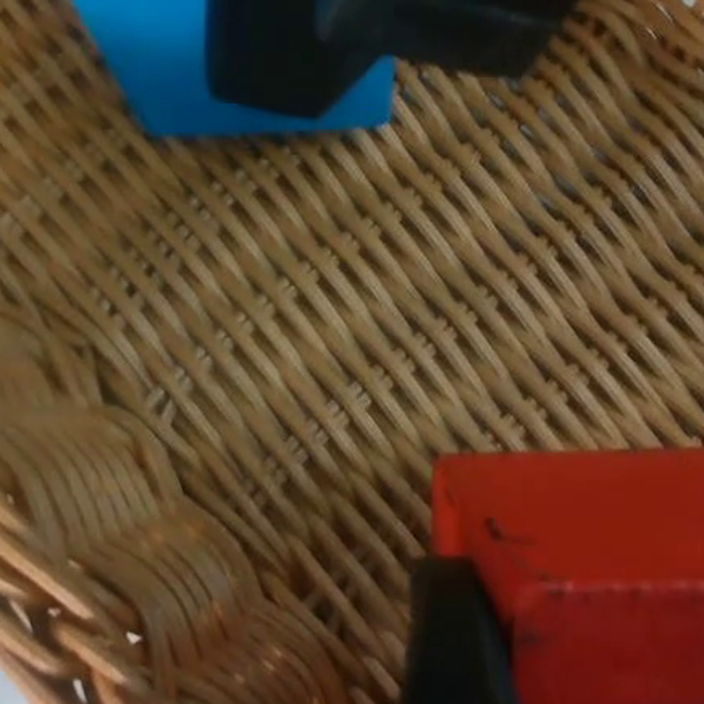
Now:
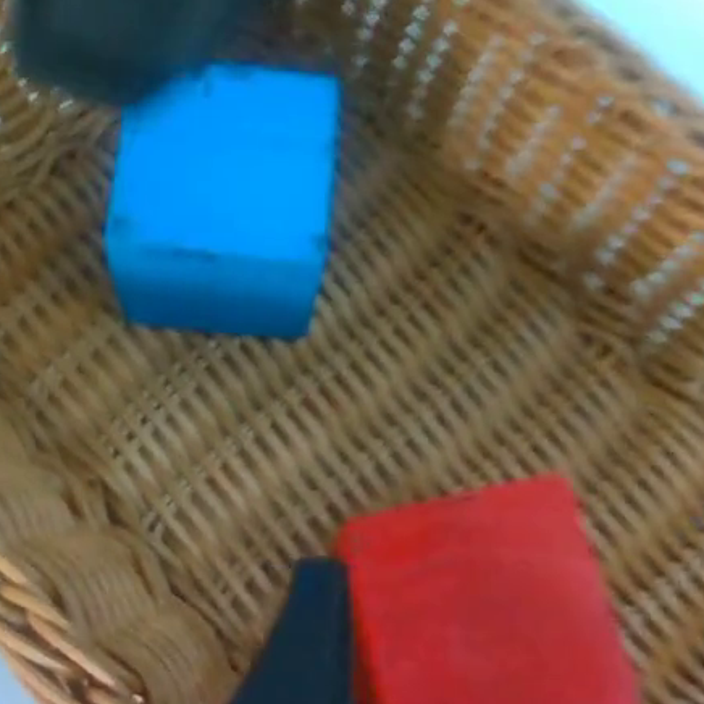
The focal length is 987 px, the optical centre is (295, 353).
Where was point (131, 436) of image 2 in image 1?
[132, 290]
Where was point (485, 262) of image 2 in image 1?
[604, 75]
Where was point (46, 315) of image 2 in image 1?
[20, 130]
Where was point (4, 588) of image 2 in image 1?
out of view
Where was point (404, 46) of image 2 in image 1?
out of view
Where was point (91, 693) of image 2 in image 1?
[59, 629]
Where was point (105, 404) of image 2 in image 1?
[98, 248]
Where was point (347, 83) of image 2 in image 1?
out of view
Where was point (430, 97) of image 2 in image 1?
out of view
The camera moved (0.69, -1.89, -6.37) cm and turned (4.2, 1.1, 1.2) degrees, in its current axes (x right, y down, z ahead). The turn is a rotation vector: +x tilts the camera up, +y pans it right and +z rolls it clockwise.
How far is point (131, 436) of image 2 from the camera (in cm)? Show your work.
Same point in image 1: (132, 290)
Lens distortion: small
With the camera's turn undone = (132, 290) rotated by (-4.2, -1.1, -1.2) degrees = (112, 366)
Shift in y = 366 − 436 = -70 px
Pixels from centre = 366 − 353 = 13 px
Depth = (focal length × move down − pixels from centre × move ahead) ÷ shift = (987 × (-1.89) − 13 × (-6.37)) ÷ (-70) = (-1865.43 − (-82.81)) ÷ (-70) = -1782.62 ÷ (-70) = 25.5 cm
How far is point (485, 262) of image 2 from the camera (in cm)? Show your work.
Same point in image 1: (604, 75)
Lens distortion: small
With the camera's turn undone = (604, 75) rotated by (-4.2, -1.1, -1.2) degrees = (573, 147)
Shift in y = 147 − 262 = -115 px
Pixels from centre = 147 − 353 = -206 px
Depth = (focal length × move down − pixels from centre × move ahead) ÷ shift = (987 × (-1.89) − (-206) × (-6.37)) ÷ (-115) = (-1865.43 − 1312.22) ÷ (-115) = -3177.65 ÷ (-115) = 27.6 cm
